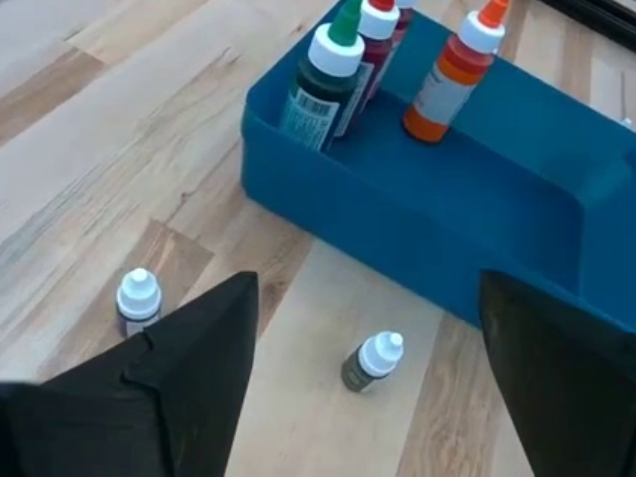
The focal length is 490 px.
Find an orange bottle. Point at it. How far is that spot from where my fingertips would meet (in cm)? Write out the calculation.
Where the fingertips would meet: pixel (373, 295), depth: about 11.0 cm
Orange bottle: pixel (464, 61), depth: about 32.3 cm
Ahead = object depth - fingertip depth = 32.3 - 11.0 = 21.3 cm
Right of the fingertips: about 8.0 cm
Down from the fingertips: about -11.8 cm
Total distance = sqrt(ahead^2 + right^2 + down^2) = sqrt(21.3^2 + 8.0^2 + (-11.8)^2) = 25.6 cm
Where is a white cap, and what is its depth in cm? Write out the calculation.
Position in the image: (138, 293)
Opposite edges: (138, 269), (138, 319)
Span in the image = 319 - 269 = 50 px
Physical span: about 2.1 cm
Distance = focal length * physical span / span in the image = 490 * 2.1 / 50 = 20.6 cm
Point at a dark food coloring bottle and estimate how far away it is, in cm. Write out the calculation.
Position in the image: (319, 94)
Opposite edges: (307, 57), (355, 80)
Span in the image = sqrt((355 - 307)^2 + (80 - 57)^2) = 53 px
Physical span: about 2.8 cm
Distance = focal length * physical span / span in the image = 490 * 2.8 / 53 = 25.9 cm
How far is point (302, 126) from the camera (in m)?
0.281
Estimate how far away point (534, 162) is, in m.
0.399
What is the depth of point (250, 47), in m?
0.386
